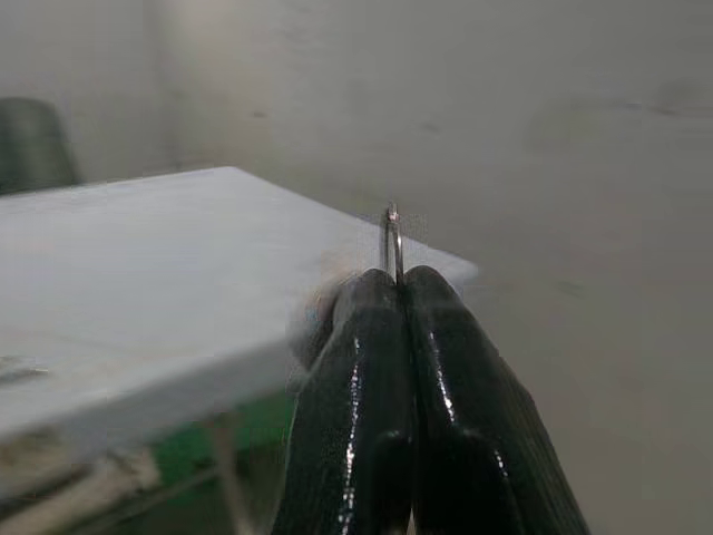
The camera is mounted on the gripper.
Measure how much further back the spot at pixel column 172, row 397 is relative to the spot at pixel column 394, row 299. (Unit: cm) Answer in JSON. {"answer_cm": 19.4}
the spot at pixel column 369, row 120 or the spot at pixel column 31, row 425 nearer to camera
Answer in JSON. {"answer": "spot at pixel column 31, row 425"}
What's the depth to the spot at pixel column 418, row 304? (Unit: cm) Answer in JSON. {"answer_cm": 7.9}
